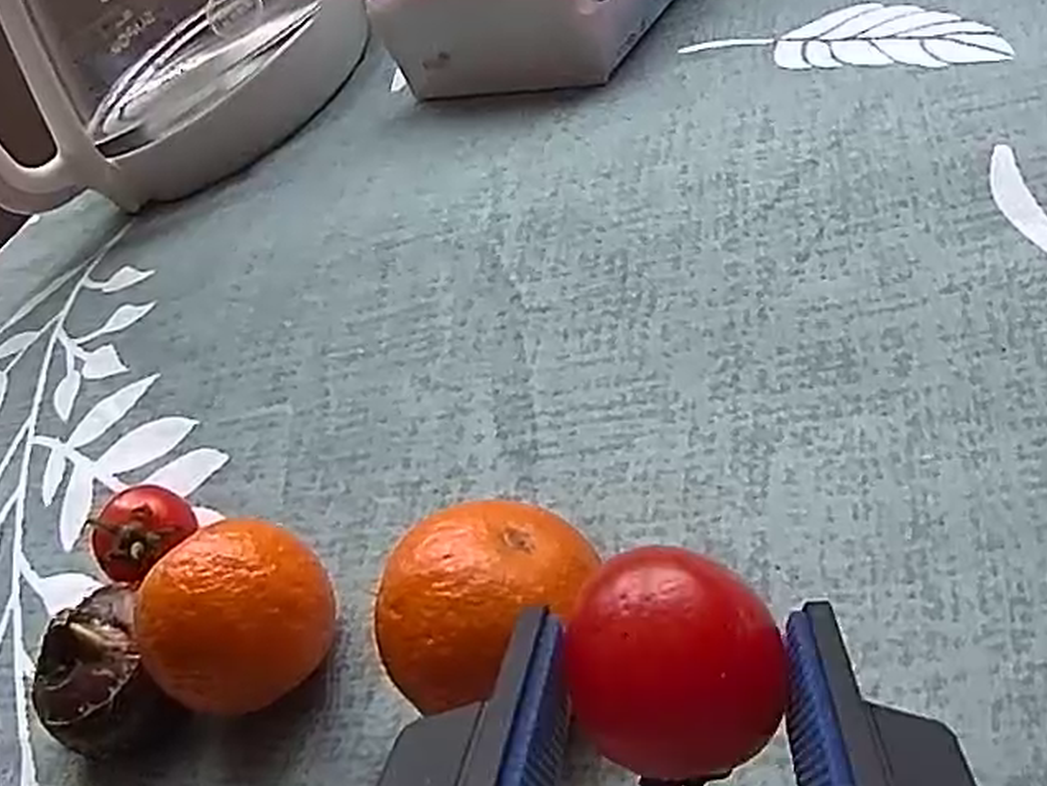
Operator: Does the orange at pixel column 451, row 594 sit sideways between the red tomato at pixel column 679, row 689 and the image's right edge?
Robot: no
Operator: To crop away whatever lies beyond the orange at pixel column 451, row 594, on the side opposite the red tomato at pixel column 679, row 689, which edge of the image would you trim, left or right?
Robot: left
